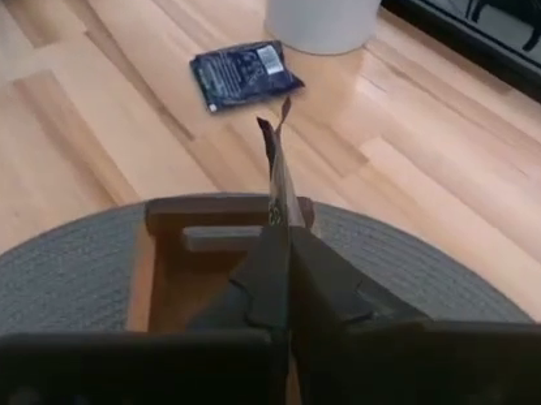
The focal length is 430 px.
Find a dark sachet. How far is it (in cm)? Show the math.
Position in the image: (243, 77)
Edge pixels: (200, 84), (283, 64)
Size in pixels = √((283 − 200)² + (84 − 64)²) = 85 px
True size ≈ 6.3 cm
Depth = focal length × true size / size in pixels = 430 × 6.3 / 85 = 31.9 cm
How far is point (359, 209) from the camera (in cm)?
25.5
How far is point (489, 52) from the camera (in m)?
0.341
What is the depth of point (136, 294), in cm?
16.4
